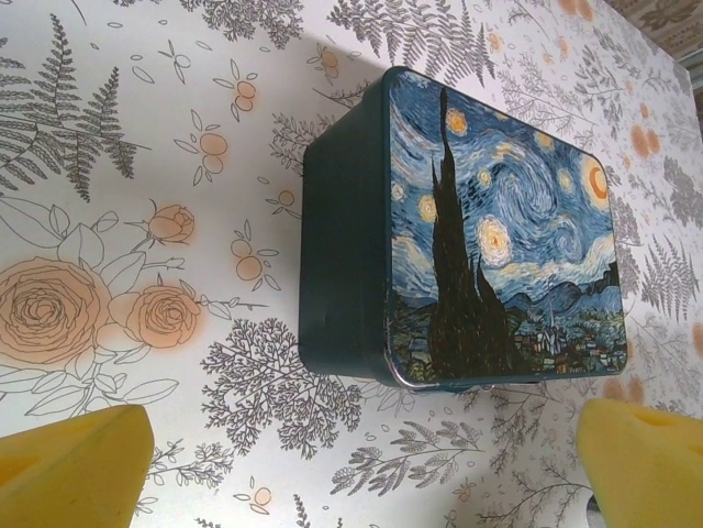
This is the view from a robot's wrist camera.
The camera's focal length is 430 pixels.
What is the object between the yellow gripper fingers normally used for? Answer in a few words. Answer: Storing small items.
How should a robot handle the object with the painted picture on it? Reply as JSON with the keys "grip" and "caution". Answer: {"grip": "Hold it firmly but gently by two opposite sides", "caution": "Keep it steady in case it opens, and avoid scratching the picture"}
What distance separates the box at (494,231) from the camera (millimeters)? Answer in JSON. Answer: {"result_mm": 191}
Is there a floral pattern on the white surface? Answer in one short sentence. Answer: Yes, the white surface is printed with flowers and leaves.
